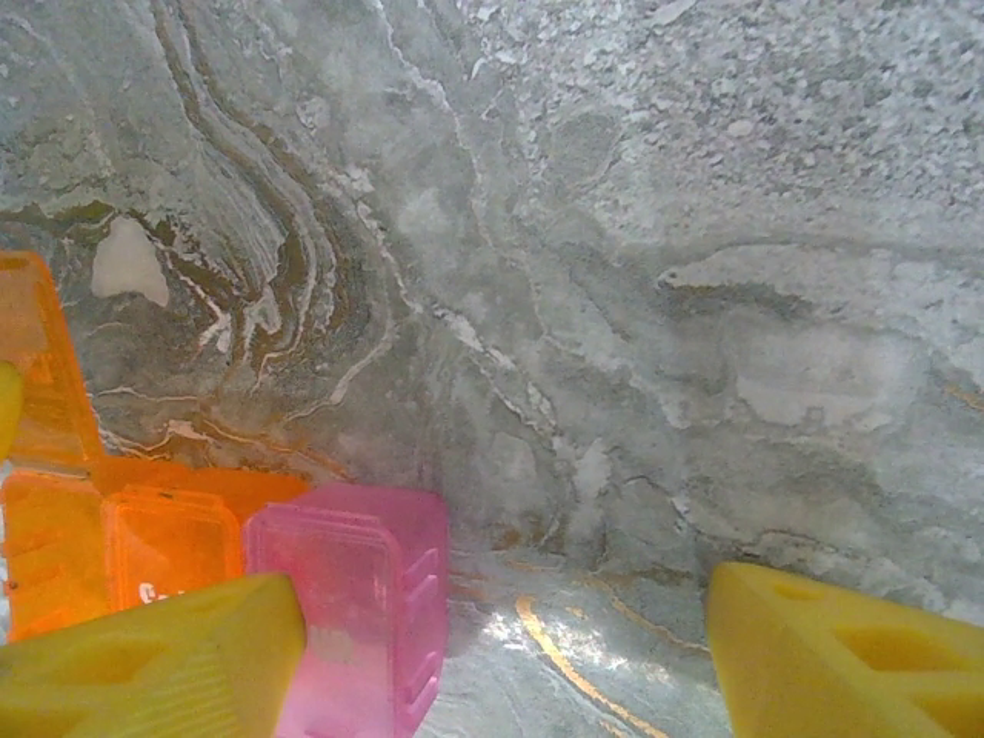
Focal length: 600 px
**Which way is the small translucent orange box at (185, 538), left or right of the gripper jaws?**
Left.

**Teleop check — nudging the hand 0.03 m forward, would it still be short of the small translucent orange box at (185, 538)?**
No.

